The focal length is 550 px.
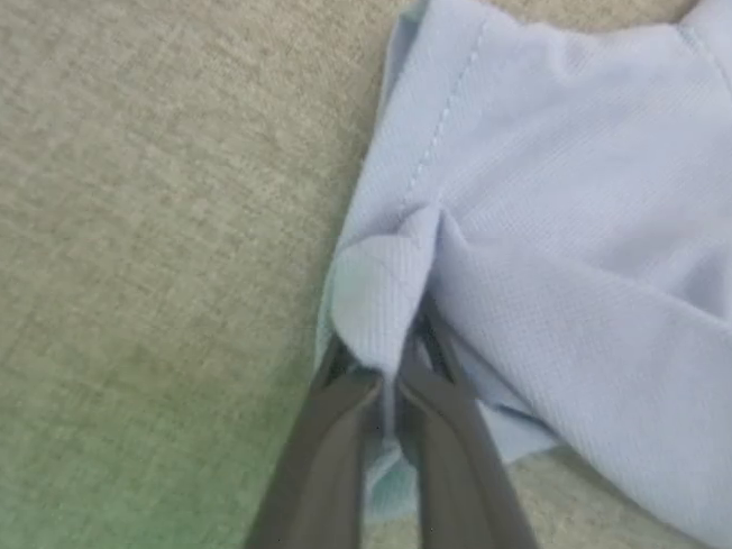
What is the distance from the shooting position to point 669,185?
124mm

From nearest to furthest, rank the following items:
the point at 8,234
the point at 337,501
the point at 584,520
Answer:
1. the point at 337,501
2. the point at 8,234
3. the point at 584,520

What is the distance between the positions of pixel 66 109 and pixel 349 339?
6.1 cm

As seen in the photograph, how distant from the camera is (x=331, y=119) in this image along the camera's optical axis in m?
0.104

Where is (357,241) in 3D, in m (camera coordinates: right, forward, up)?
(-0.002, 0.103, 0.006)

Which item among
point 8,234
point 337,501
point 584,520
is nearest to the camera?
point 337,501

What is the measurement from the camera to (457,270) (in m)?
0.106

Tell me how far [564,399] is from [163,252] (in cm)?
8.0

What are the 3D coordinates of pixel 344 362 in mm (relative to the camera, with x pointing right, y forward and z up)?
(-4, 91, -14)

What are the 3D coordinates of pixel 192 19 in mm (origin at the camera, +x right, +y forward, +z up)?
(-31, 98, 46)

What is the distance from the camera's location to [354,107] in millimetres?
105

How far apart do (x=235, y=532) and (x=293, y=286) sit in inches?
1.72

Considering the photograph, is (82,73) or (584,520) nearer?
(82,73)

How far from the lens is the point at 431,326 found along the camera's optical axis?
0.098 meters

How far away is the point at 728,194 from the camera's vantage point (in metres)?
0.128

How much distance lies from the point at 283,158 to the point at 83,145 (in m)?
0.033

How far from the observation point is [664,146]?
123 millimetres

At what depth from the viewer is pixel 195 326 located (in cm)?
9.5

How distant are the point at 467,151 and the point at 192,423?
0.240ft

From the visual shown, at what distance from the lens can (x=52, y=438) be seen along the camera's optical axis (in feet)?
0.289

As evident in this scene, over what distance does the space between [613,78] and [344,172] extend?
0.064 meters

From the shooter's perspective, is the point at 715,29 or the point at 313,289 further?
the point at 715,29

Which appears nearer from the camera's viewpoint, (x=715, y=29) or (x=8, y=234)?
(x=8, y=234)
